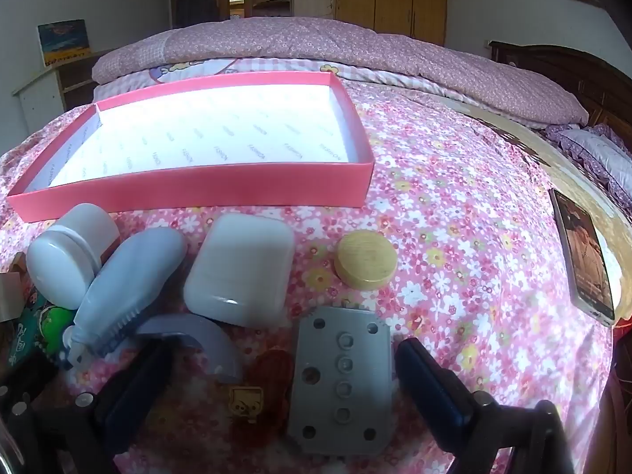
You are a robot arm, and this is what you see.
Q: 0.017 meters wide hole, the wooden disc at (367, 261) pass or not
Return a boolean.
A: False
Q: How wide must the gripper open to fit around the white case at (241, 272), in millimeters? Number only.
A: 40
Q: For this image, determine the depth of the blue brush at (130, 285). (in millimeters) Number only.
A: 98
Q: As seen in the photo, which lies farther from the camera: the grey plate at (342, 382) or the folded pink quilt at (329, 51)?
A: folded pink quilt
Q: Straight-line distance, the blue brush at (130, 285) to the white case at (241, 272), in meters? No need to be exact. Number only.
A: 0.05
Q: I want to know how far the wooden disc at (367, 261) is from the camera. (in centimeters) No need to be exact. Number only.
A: 12
